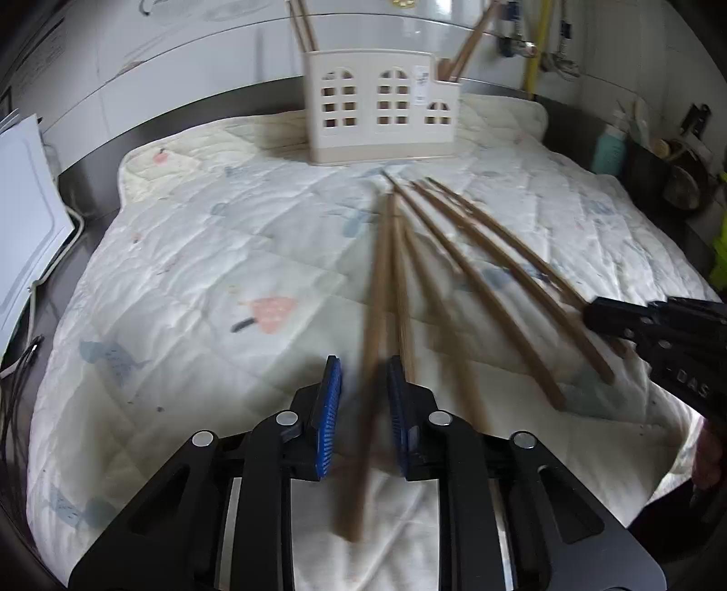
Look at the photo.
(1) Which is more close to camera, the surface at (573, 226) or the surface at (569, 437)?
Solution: the surface at (569, 437)
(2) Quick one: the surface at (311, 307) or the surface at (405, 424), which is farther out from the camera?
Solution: the surface at (311, 307)
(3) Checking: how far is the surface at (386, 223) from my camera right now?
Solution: around 0.208 m
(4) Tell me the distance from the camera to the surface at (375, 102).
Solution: around 0.262 m
